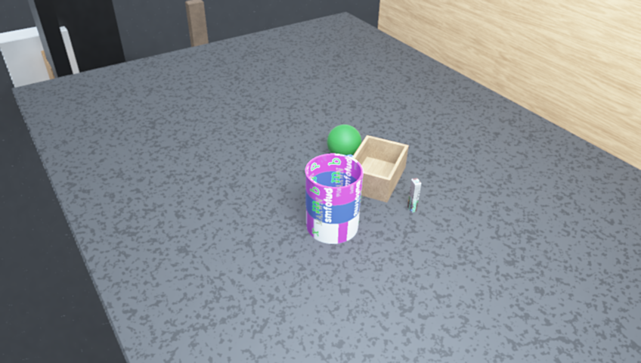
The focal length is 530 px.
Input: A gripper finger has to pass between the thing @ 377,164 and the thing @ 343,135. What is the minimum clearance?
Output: 6 mm
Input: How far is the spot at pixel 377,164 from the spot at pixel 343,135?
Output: 75 mm
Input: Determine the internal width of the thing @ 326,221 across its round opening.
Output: 72 mm
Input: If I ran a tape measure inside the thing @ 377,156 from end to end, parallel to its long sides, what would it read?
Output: 90 mm
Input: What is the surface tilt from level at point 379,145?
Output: 90 degrees
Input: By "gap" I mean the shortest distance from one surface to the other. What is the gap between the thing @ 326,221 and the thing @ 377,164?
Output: 5 mm
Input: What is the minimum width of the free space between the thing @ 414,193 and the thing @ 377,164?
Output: 30 mm
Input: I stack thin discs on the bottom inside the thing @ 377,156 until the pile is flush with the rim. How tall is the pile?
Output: 38 mm
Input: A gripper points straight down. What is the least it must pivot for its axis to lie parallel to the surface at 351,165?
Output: 0 degrees
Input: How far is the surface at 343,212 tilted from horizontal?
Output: 89 degrees
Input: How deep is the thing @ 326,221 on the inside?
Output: 90 mm
